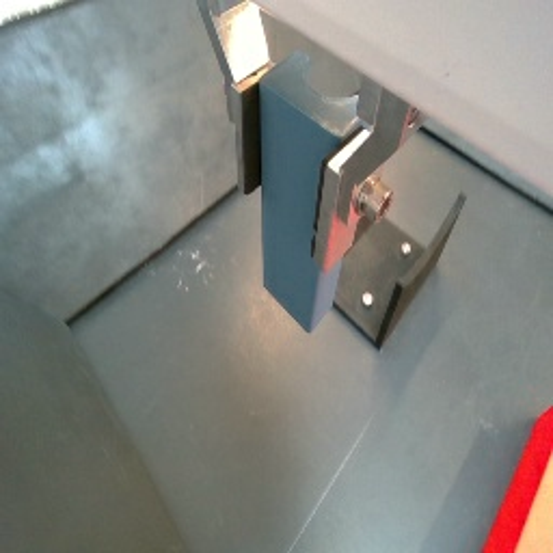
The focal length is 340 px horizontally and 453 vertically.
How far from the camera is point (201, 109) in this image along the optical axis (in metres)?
0.40

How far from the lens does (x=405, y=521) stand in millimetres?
255

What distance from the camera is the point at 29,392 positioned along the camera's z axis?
0.799ft

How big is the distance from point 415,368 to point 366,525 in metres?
0.12

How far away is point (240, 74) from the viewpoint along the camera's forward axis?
125mm

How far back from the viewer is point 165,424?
28.8cm

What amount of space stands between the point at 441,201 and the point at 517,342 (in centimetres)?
15.9

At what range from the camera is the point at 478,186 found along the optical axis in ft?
1.47

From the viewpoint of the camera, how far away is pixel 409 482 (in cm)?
26.9

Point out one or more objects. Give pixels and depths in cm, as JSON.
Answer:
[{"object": "desk", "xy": [154, 392], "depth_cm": 30.2}, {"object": "board", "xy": [528, 487], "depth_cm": 23.8}, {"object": "fixture", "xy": [398, 284], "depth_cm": 27.2}]

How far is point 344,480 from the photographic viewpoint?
0.883 ft

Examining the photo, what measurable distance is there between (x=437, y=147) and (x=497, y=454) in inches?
13.11

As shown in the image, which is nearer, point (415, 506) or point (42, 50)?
point (415, 506)

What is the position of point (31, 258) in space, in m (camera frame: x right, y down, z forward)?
(-0.222, -0.014, 0.311)

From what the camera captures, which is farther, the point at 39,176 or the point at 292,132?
the point at 39,176

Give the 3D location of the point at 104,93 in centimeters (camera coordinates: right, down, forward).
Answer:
(-17.3, -14.5, 35.0)

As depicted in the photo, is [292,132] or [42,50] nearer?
[292,132]

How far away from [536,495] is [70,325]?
396 millimetres
